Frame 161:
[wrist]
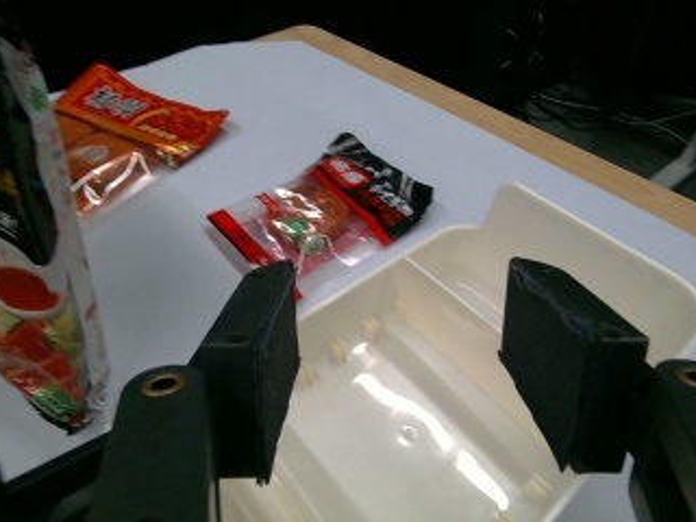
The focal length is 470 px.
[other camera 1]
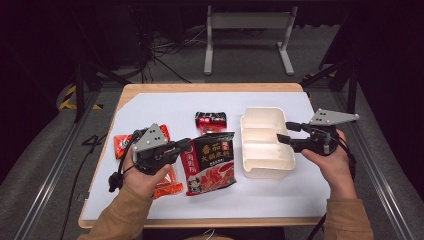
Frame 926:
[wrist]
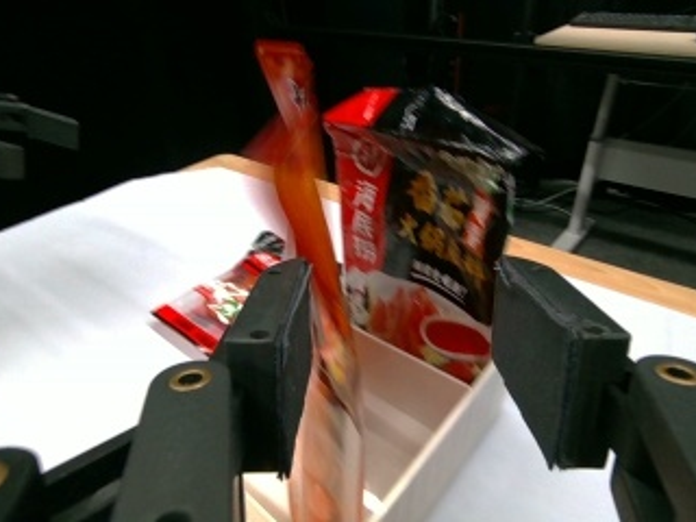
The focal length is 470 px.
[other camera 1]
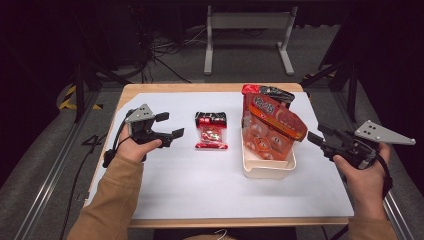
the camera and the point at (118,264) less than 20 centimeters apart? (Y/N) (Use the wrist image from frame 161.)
N
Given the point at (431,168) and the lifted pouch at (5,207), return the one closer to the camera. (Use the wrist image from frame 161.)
lifted pouch at (5,207)
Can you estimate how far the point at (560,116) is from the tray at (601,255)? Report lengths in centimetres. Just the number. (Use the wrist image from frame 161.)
176.1
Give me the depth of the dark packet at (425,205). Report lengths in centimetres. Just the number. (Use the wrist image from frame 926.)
27.5
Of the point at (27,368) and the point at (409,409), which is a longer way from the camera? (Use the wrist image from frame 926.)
point at (27,368)
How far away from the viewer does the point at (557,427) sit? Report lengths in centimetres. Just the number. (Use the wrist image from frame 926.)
7.3
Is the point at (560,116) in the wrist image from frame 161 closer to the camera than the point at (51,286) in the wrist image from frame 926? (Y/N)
N
